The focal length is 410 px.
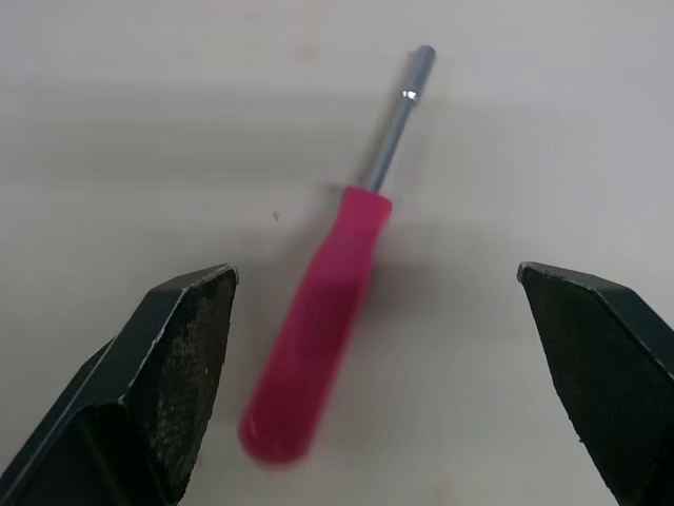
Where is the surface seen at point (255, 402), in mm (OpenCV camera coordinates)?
(-21, 38, 106)

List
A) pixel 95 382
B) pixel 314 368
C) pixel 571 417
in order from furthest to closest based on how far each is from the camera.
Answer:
pixel 314 368
pixel 571 417
pixel 95 382

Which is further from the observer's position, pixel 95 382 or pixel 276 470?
pixel 276 470

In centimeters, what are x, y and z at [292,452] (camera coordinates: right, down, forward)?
(-1.1, 4.9, 10.1)

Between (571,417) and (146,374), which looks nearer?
(146,374)

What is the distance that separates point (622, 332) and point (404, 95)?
0.413 ft

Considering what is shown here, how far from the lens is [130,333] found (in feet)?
0.207

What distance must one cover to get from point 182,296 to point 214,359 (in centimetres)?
1.8

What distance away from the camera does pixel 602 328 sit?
2.75 inches

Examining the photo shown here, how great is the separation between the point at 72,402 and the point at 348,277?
0.267ft

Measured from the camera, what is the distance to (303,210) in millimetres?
140

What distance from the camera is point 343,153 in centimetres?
15.1

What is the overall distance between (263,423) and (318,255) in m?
0.051

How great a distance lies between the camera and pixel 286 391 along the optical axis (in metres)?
0.107

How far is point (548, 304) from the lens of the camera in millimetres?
89

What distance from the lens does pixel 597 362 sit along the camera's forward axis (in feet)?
0.233

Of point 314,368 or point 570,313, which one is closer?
point 570,313

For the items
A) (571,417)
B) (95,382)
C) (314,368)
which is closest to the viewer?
(95,382)

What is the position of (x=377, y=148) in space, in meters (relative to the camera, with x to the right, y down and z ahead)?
(0.014, -0.039, 0.153)

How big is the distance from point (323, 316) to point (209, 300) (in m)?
0.043

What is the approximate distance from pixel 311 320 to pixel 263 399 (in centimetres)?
2.4

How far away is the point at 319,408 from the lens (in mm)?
107

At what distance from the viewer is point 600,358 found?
70 millimetres
